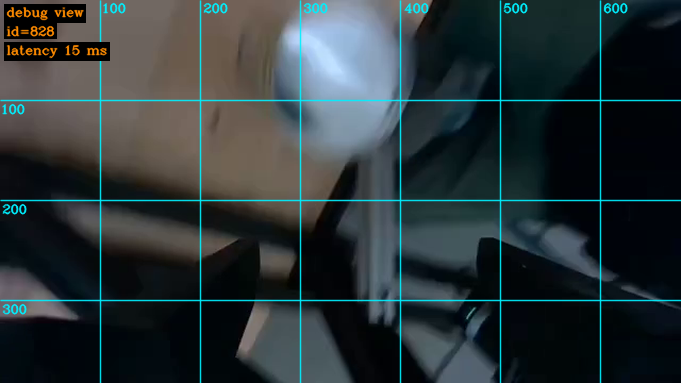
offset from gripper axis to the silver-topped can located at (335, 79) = Left 0.5 inches, then up 2.0 inches
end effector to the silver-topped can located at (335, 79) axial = 2.7 inches
